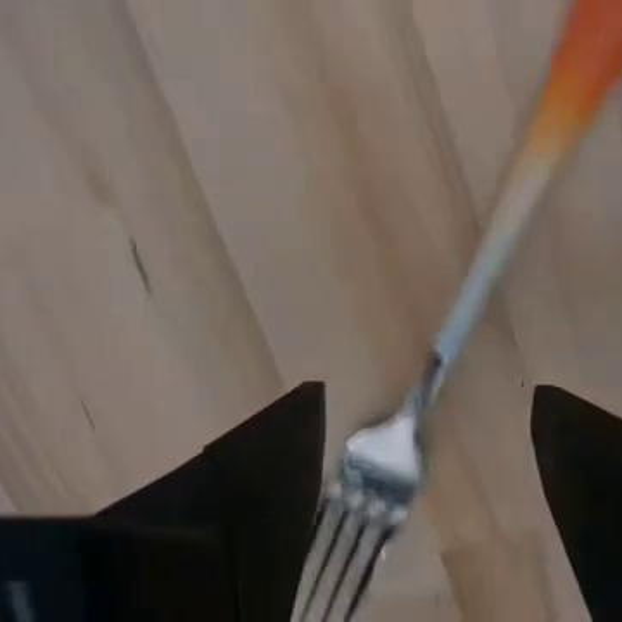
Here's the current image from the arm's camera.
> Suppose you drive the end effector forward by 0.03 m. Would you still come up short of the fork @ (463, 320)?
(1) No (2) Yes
(1)
